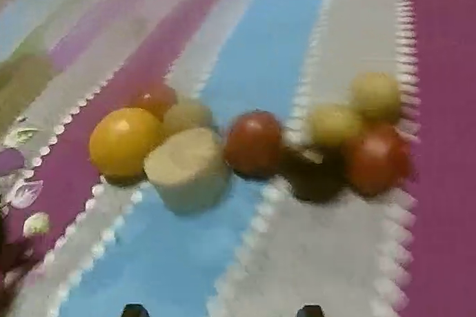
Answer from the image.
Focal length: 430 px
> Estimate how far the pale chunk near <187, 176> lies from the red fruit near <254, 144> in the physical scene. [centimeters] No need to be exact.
3
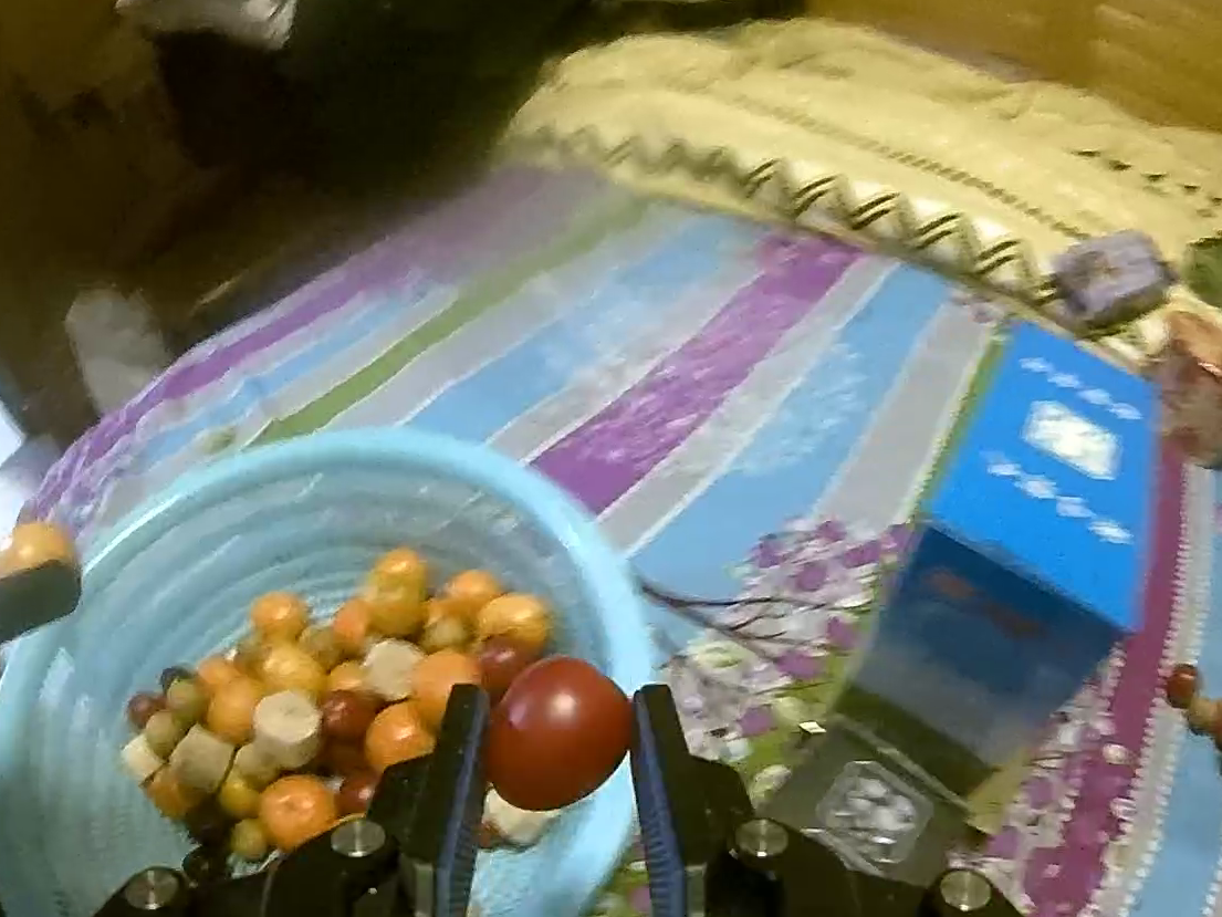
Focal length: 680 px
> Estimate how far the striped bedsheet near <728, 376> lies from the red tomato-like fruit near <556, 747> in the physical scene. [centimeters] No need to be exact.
49
